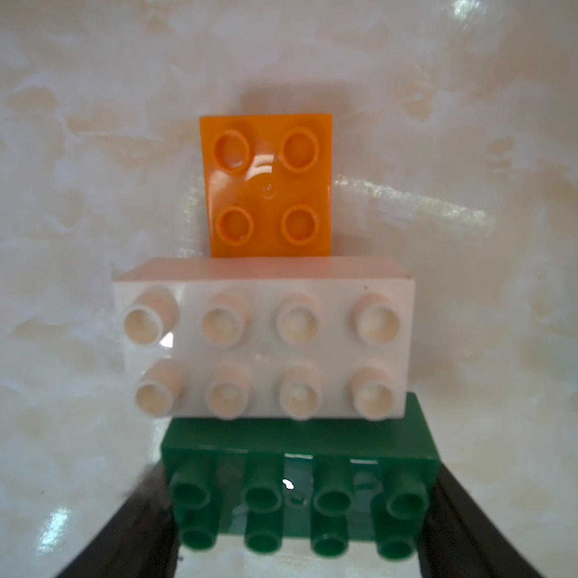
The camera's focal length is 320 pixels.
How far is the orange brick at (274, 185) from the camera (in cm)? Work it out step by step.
Real size ≈ 3.0 cm
Endpoints: (206, 186), (331, 185)
Apparent size = √((331 - 206)² + (186 - 185)²) = 125 px
Distance from the camera = focal length × real size / apparent size = 320 × 3.0 / 125 = 7.7 cm
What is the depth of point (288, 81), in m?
0.093
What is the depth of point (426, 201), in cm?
10.1
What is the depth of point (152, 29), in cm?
8.9
